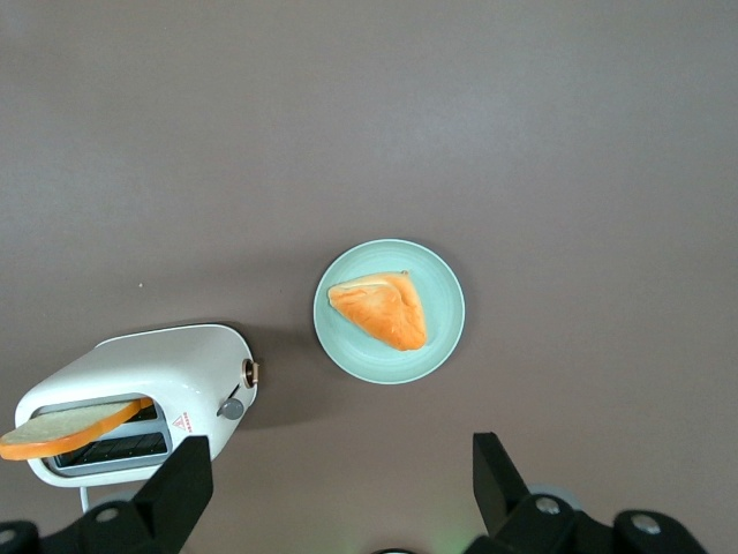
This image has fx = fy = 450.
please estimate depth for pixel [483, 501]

12.2 centimeters

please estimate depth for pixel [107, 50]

55.4 centimeters

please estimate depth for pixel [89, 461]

50.7 centimeters

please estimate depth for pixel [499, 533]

8.5 centimeters

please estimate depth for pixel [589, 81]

55.1 centimeters

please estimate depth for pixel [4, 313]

62.5 centimeters

